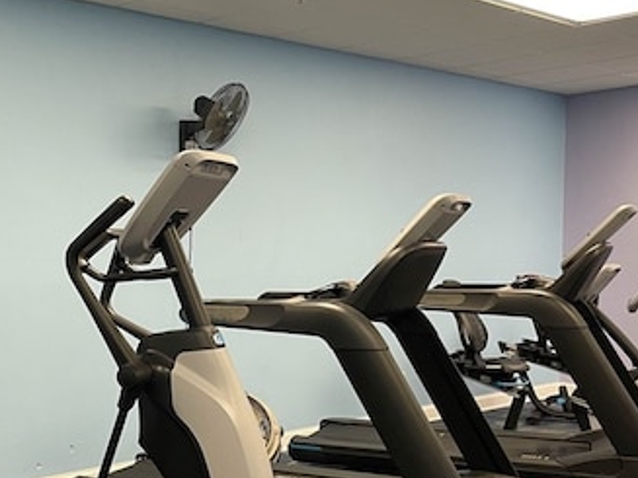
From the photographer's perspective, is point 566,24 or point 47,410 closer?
point 47,410

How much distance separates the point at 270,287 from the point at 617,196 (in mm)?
3547

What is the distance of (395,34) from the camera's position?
586 centimetres

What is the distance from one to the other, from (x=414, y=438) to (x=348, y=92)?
3353mm

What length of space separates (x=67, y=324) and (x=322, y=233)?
2.03 metres

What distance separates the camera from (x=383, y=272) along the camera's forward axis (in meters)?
3.58

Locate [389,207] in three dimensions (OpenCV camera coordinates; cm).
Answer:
(49, -21, 674)

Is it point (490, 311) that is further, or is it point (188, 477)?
point (490, 311)

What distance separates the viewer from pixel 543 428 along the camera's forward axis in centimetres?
669

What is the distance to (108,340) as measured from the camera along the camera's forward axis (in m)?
2.86

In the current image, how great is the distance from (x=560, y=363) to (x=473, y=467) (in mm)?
1070

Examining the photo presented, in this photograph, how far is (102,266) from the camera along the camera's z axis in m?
4.97

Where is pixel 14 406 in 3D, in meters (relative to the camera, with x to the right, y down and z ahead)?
(-1.52, 0.84, 4.54)

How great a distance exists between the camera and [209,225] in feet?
18.1

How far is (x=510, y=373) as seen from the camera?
240 inches

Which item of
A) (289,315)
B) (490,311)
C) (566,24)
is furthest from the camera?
(566,24)

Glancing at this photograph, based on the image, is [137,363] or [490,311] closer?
[137,363]

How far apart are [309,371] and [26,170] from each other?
2.40 meters

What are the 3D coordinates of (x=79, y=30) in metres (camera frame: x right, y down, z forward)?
(-1.24, -1.08, 4.86)

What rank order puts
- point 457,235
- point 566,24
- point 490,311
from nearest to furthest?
1. point 490,311
2. point 566,24
3. point 457,235

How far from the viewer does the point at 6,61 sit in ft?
14.9

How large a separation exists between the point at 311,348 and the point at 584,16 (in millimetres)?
2574

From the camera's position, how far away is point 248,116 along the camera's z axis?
5745 mm
